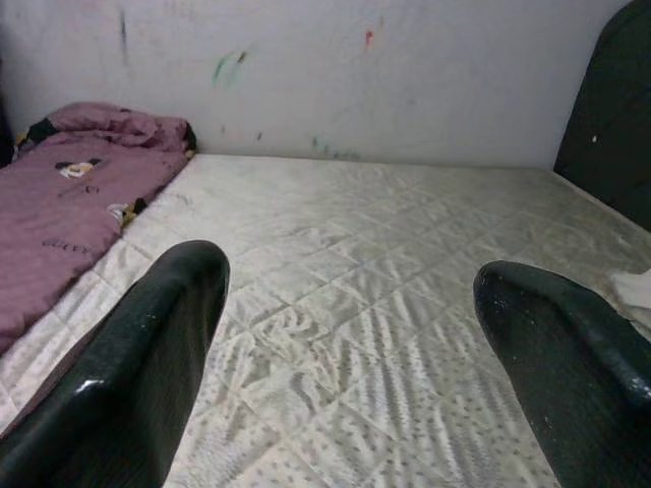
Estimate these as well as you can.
[request] Could you figure out which of point 100,177 and point 191,393 is farther away? Tell me briefly.
[reply] Point 100,177 is the farther one.
